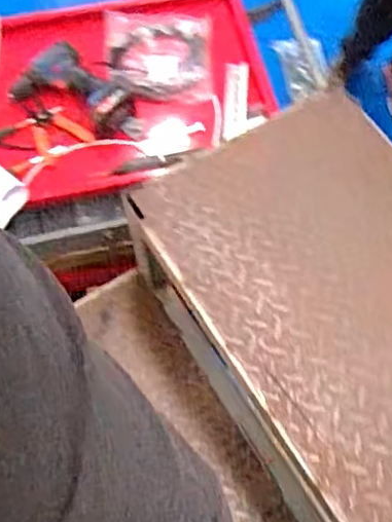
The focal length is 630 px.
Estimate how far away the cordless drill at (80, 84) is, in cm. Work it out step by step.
Edges: (13, 83), (139, 132)
Physical size ~ 25.9 cm
Size in the image = sqrt((139 - 13)**2 + (132 - 83)**2) = 135 px
Depth = focal length * physical size / size in the image = 630 * 25.9 / 135 = 120.9 cm
